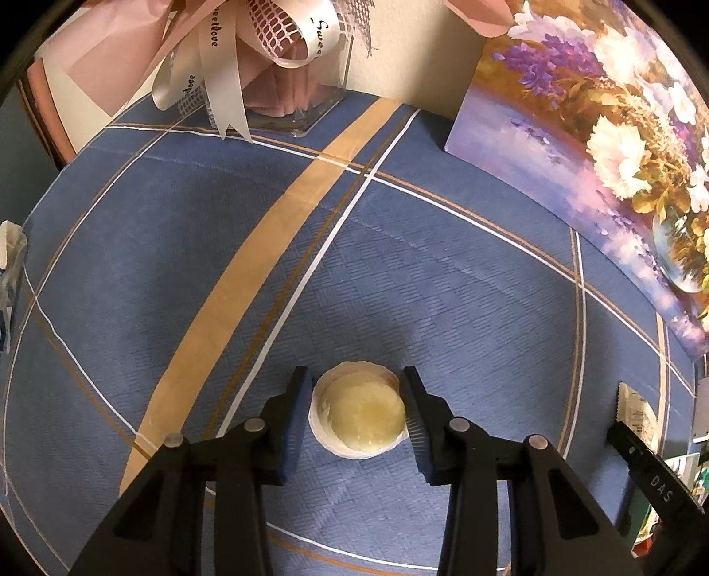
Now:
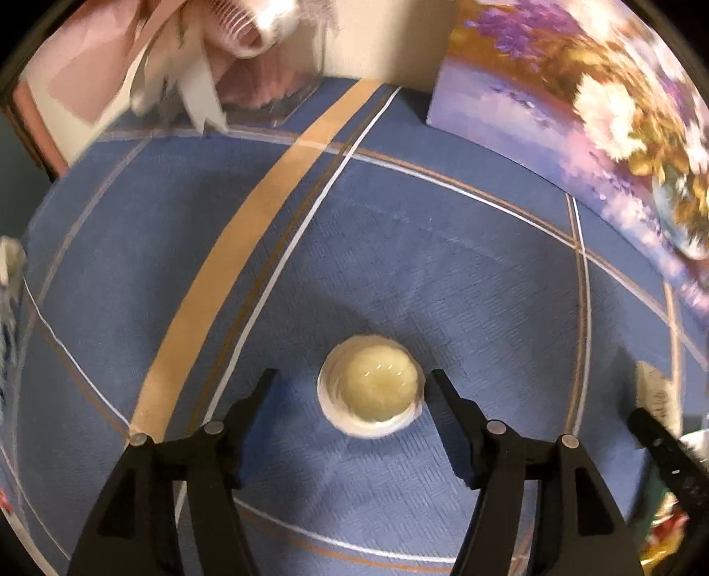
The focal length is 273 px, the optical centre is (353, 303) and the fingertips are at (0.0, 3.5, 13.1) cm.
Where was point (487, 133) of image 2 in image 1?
[502, 165]
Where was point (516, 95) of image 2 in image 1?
[533, 131]
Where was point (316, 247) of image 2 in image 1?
[336, 271]
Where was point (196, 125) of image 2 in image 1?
[216, 127]
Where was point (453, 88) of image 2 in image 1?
[475, 119]
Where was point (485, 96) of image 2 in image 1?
[505, 129]
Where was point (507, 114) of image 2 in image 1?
[522, 148]
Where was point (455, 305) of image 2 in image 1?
[466, 334]
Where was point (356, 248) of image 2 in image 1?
[375, 274]
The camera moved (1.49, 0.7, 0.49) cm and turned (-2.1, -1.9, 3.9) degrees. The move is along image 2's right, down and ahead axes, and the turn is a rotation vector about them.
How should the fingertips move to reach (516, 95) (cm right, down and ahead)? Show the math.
Same point in image 1: (533, 131)
Lens distortion: noticeable, but triangulation still works here
Corrected for the turn = (533, 131) rotated by (2.1, 1.9, -3.9) degrees = (538, 100)
Shift in x = 538 - 516 = 22 px
Pixels from centre = 538 - 353 = 185 px
Depth = (focal length × move right - pixels from centre × move ahead) / shift = (273 × 1.49 - 185 × 0.49) / 22 = (406.77 - 90.65) / 22 = 316.12 / 22 = 14.4 cm
Right of the camera ≈ 13.3 cm
Down from the camera ≈ -17.1 cm
Offset = (right, down, depth) - fingertips = (13.3, -17.1, 14.4) - (0.0, 3.5, 13.1) = (13.3, -20.6, 1.3) cm
Would closing now pinch that exact spot? no
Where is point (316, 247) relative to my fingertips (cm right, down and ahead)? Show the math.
Same point in image 1: (336, 271)
Lens distortion: small
Corrected for the turn = (336, 271) rotated by (2.1, 1.9, -3.9) degrees = (343, 262)
Shift in x = 343 - 316 = 27 px
Pixels from centre = 343 - 353 = -10 px
Depth = (focal length × move right - pixels from centre × move ahead) / shift = (273 × 1.49 - (-10) × 0.49) / 27 = (406.77 - (-4.9)) / 27 = 411.67 / 27 = 15.2 cm
Right of the camera = (x - centre x) × depth / focal length = (316 - 353) × 15.2 / 273 = -2.1 cm
Down from the camera = (y - centre y) × depth / focal length = (247 - 303) × 15.2 / 273 = -3.1 cm
Offset = (right, down, depth) - fingertips = (-2.1, -3.1, 15.2) - (0.0, 3.5, 13.1) = (-2.1, -6.6, 2.1) cm
Would closing now pinch that exact spot? no
